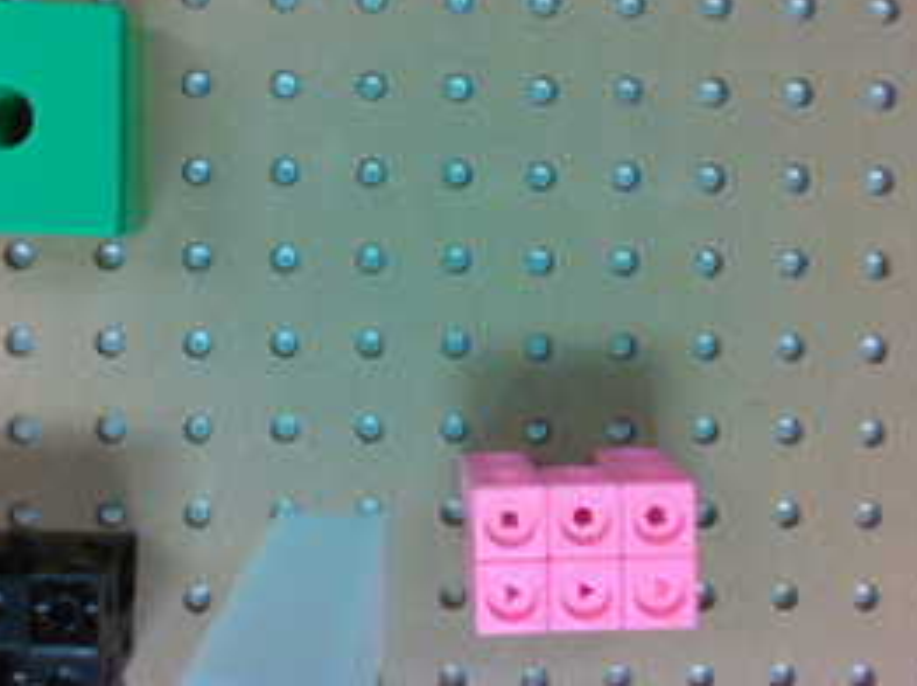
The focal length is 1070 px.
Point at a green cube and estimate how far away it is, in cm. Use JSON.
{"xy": [12, 124], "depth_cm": 29.9}
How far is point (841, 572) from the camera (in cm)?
32.9
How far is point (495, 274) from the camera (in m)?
0.318
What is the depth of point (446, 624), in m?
0.324
